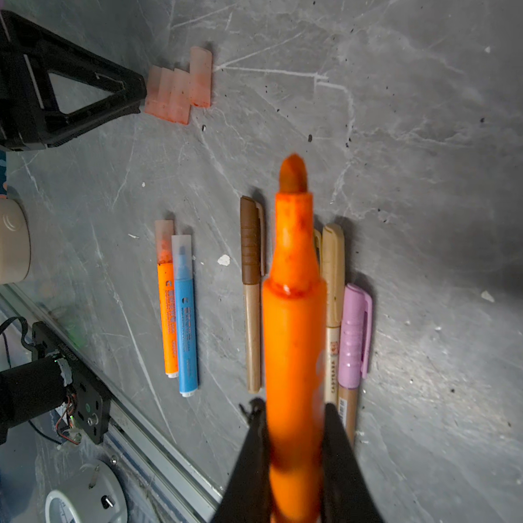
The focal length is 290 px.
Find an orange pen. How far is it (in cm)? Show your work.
Location: (165, 227)
Edge pixels: (164, 220), (169, 376)
Span in pixels = √((169 − 164)² + (376 − 220)²) = 156 px
Real span ≈ 13.0 cm
Distance from the camera = focal length × real span / span in pixels = 290 × 13.0 / 156 = 24.2 cm
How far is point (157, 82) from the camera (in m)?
0.244
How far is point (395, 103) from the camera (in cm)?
15.8
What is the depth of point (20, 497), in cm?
54.9
